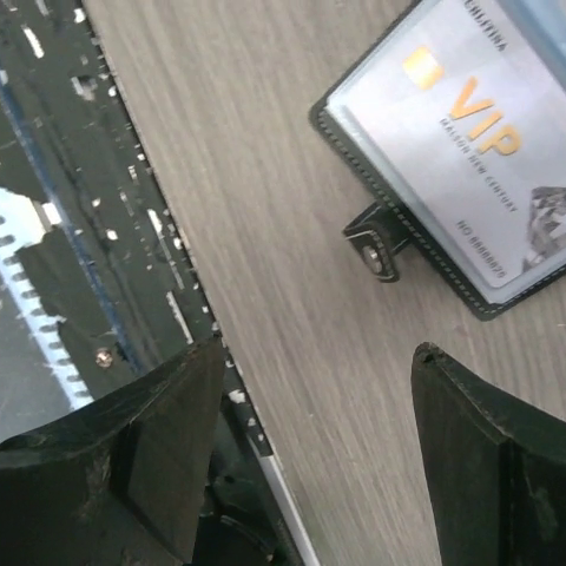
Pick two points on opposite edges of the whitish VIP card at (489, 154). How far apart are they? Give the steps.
True size ≈ 8.8 cm
Endpoints: (398, 33), (561, 249)
Apparent size = sqrt((561 - 398)^2 + (249 - 33)^2) = 271 px
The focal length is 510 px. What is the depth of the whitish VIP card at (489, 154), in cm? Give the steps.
Distance = focal length * true size / apparent size = 510 * 8.8 / 271 = 16.6 cm
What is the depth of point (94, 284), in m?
0.26
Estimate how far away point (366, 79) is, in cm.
16.8
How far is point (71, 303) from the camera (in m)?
0.27
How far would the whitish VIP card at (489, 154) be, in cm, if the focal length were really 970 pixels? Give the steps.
Distance = focal length * true size / apparent size = 970 * 8.8 / 271 = 31.5 cm
